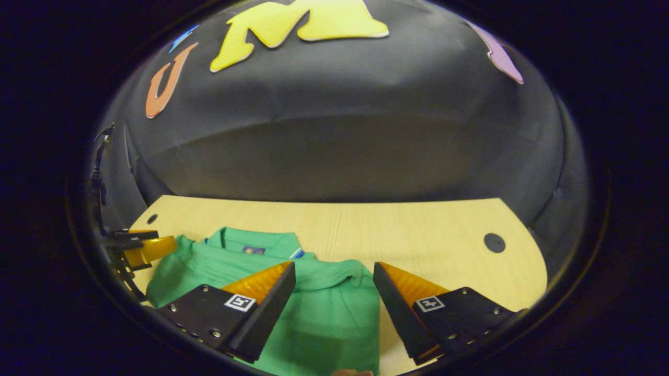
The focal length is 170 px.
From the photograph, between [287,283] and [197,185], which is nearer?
[287,283]

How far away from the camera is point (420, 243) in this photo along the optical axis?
22.1 centimetres

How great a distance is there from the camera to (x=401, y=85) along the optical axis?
186 millimetres

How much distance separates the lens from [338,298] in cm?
15.4

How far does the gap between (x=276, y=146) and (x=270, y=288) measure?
0.250m

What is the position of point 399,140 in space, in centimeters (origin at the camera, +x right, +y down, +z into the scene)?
(10.2, -9.7, 24.6)

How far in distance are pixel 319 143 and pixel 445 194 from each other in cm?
29.0

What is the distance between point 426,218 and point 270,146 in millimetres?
315

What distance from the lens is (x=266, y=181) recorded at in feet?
1.041

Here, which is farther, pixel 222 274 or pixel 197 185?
pixel 197 185

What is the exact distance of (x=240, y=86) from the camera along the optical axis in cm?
19.8

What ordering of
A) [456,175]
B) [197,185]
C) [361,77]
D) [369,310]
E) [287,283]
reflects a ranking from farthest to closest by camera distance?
[197,185]
[456,175]
[361,77]
[369,310]
[287,283]

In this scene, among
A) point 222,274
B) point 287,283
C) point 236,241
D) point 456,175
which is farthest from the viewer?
point 456,175

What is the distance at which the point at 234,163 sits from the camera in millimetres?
293

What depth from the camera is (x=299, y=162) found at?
28.5 cm

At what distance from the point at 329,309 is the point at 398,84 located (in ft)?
1.139

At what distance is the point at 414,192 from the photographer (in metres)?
0.314

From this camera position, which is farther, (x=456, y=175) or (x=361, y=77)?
(x=456, y=175)

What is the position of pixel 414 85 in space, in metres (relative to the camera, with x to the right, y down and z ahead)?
(0.119, -0.185, 0.181)

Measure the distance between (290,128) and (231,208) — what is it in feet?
0.779

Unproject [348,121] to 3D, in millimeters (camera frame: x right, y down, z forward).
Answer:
(20, -123, 235)

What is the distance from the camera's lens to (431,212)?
0.912ft

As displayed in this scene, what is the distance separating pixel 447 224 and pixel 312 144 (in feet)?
0.933
